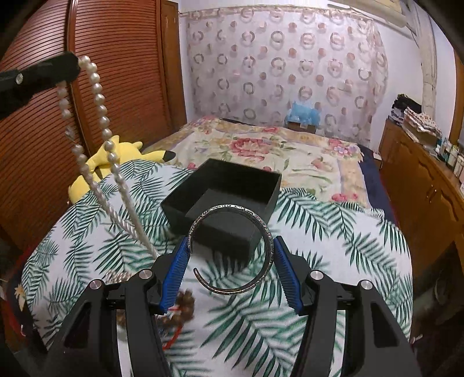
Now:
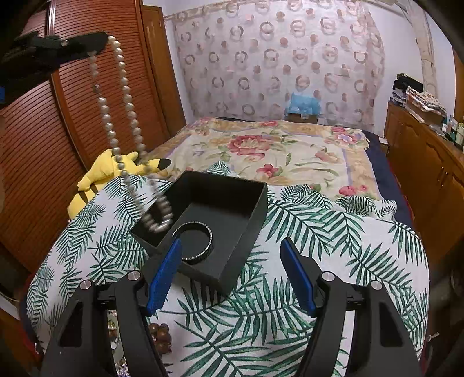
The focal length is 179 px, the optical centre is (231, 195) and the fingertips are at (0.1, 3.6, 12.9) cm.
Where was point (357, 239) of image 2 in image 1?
[350, 228]
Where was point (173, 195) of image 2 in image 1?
[197, 178]
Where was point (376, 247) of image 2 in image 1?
[366, 235]
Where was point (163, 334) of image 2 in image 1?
[188, 298]
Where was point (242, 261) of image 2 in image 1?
[258, 236]
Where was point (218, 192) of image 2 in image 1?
[237, 179]
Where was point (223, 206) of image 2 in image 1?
[240, 192]
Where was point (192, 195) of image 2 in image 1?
[210, 182]
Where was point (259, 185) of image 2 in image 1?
[276, 175]
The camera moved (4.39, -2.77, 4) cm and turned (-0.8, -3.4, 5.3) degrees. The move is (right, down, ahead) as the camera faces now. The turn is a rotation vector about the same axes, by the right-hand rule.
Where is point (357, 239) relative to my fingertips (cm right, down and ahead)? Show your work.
In image 1: (350, 228)
Lens distortion: too large to triangulate
Depth by eye ≈ 18.8 cm
Right of the camera ≈ 16.8 cm
Down from the camera ≈ 5.9 cm
Offset = (right, down, depth) - fingertips = (16.8, 5.9, 18.8) - (0.1, 3.6, 12.9) = (16.7, 2.3, 5.9) cm
Would closing now pinch that exact spot? no
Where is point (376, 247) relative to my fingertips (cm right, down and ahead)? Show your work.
In image 1: (366, 235)
Lens distortion: too large to triangulate
Depth by eye ≈ 17.1 cm
Right of the camera ≈ 19.2 cm
Down from the camera ≈ 6.9 cm
Offset = (right, down, depth) - fingertips = (19.2, 6.9, 17.1) - (0.1, 3.6, 12.9) = (19.1, 3.3, 4.2) cm
Would closing now pinch that exact spot? no
